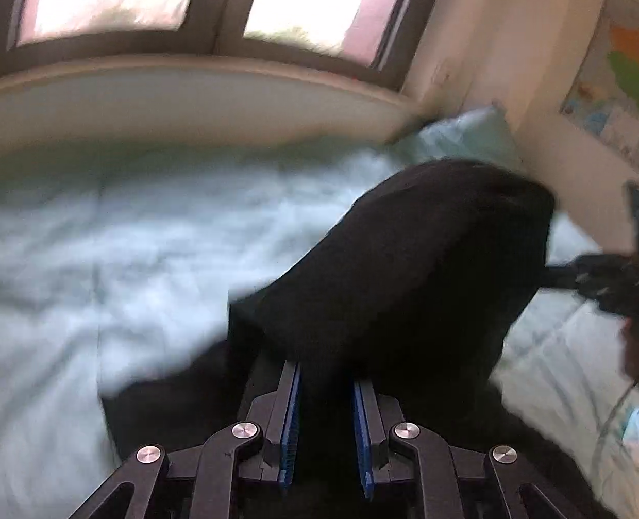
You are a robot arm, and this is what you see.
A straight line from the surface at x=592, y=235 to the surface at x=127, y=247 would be 116.0 cm long.
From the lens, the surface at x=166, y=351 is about 30.9 cm away.
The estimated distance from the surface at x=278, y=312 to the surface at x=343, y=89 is 80.0 cm.
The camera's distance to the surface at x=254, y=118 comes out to 72.1 cm.
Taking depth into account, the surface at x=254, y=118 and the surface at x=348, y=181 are 28.0 cm apart.
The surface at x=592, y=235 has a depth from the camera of 71.6 cm.
